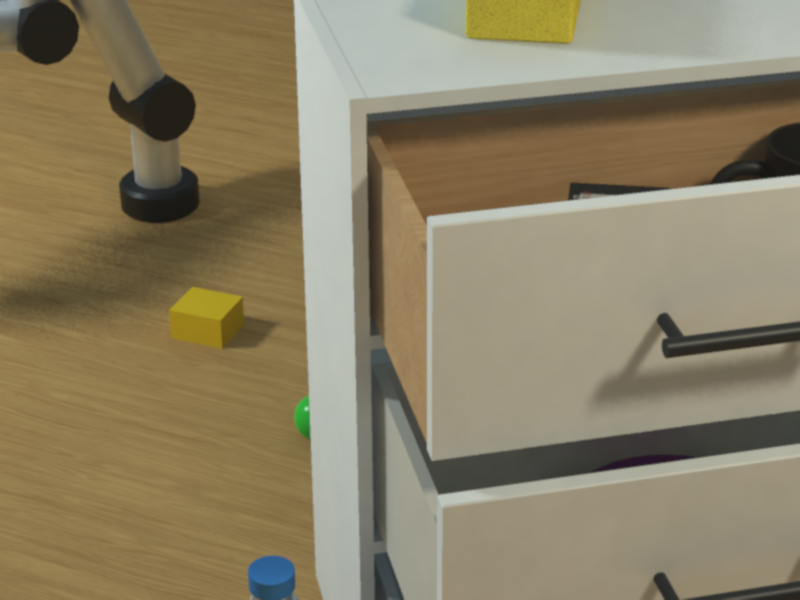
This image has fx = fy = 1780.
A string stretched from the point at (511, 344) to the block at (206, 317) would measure eighty-one centimetres.
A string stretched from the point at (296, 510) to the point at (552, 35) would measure fifty-seven centimetres.
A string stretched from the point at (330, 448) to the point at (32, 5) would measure seventy-four centimetres.
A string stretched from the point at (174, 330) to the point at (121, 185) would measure twenty-nine centimetres.
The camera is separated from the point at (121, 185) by one hundred ninety-nine centimetres.
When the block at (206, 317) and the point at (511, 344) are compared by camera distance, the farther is the block at (206, 317).
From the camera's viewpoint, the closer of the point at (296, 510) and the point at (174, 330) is the point at (296, 510).
